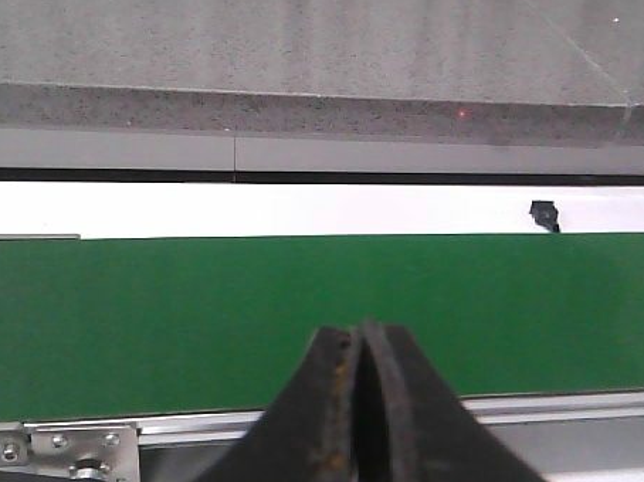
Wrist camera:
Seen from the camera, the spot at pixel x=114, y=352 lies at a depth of 15.6 inches.
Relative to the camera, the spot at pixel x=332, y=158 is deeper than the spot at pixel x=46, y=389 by 11.6 inches.
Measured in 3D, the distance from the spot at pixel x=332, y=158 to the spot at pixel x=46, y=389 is 14.5 inches.
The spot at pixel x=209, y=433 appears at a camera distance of 14.7 inches.
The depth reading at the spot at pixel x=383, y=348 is 4.1 inches.
